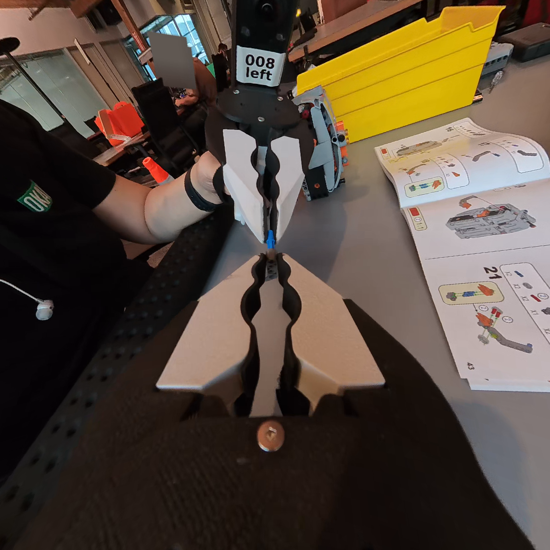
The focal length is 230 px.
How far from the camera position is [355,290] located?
209mm

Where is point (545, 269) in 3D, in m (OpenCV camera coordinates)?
(0.190, -0.004, 0.162)

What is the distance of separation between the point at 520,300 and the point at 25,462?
39.1 centimetres

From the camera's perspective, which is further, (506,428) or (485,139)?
(485,139)

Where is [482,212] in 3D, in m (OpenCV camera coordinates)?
(0.184, -0.055, 0.205)

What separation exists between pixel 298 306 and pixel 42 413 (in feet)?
1.00

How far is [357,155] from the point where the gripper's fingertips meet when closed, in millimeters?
328

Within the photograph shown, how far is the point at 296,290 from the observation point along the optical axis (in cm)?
10.0

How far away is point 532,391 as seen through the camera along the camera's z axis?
0.412ft

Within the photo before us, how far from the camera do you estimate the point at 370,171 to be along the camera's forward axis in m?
0.34

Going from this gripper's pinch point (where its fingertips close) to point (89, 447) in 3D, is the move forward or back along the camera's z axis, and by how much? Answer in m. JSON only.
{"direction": "back", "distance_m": 0.101}

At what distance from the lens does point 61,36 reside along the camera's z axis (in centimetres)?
451.3

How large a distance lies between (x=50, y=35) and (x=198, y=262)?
7373 mm

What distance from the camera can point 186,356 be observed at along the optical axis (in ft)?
0.24

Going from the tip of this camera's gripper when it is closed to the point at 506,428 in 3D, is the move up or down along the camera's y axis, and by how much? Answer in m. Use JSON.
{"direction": "down", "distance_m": 0.093}

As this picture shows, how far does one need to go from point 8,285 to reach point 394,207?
40.3cm

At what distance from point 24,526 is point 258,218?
25.6cm

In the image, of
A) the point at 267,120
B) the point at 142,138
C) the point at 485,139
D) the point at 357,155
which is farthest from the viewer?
the point at 142,138

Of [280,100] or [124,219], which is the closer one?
[280,100]

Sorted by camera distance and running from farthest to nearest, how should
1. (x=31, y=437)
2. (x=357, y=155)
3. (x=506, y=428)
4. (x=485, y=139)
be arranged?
(x=357, y=155)
(x=485, y=139)
(x=31, y=437)
(x=506, y=428)

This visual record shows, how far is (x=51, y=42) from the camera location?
4383mm

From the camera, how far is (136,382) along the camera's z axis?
0.07 meters

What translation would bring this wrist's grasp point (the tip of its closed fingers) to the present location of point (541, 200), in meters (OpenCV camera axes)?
(0.224, -0.049, 0.039)

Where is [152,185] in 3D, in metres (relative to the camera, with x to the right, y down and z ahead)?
(-1.410, -1.033, 2.663)

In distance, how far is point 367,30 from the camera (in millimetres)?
1214

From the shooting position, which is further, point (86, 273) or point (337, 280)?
point (86, 273)
